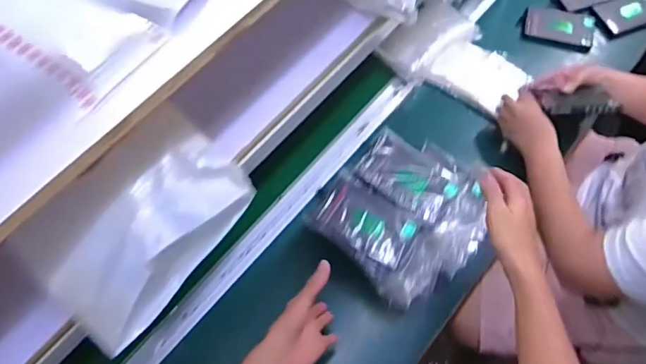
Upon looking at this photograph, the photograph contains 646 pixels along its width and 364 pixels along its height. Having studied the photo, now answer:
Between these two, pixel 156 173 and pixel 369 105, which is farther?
pixel 369 105

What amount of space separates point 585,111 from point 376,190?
0.405 meters

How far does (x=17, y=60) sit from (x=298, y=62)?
39.1cm

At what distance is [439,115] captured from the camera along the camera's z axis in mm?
905

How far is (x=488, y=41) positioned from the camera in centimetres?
98.7

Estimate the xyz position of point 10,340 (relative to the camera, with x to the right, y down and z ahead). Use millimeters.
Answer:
(-341, 173, 541)

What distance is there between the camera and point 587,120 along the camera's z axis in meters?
0.868

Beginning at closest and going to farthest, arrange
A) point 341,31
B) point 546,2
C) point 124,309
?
point 124,309 → point 341,31 → point 546,2

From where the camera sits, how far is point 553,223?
766 millimetres

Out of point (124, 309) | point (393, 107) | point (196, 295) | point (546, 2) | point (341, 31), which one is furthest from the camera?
point (546, 2)

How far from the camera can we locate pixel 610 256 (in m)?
0.696

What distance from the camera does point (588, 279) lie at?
723 mm

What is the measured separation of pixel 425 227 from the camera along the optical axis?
2.257 feet

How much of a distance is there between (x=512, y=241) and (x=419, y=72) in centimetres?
46.3

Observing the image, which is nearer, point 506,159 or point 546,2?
point 506,159

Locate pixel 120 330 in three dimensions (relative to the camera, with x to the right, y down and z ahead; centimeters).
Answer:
(-20.5, 15.0, 50.1)

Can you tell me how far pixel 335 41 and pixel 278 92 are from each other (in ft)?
0.387

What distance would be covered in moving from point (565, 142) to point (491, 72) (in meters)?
0.183

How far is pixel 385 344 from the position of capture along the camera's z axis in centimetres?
74.1

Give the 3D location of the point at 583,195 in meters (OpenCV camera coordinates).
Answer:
(0.496, 0.025, 0.944)

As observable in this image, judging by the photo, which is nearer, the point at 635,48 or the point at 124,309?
the point at 124,309

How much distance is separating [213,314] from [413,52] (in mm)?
611

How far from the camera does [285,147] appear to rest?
908 mm
